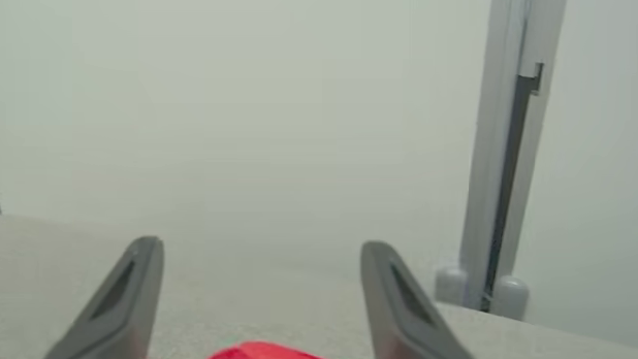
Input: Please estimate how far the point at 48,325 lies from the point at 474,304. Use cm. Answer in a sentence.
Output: A straight line from the point at 48,325 to the point at 474,304 would be 52.5 centimetres long.
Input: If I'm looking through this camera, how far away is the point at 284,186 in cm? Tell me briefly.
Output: The camera depth at the point at 284,186 is 72.2 centimetres.
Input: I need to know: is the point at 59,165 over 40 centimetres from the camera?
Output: yes
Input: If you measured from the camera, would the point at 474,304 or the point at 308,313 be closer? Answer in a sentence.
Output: From the camera's viewpoint, the closer of the point at 474,304 and the point at 308,313 is the point at 308,313.
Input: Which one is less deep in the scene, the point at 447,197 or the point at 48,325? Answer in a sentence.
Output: Depth-wise, of the point at 447,197 and the point at 48,325, the nearer is the point at 48,325.
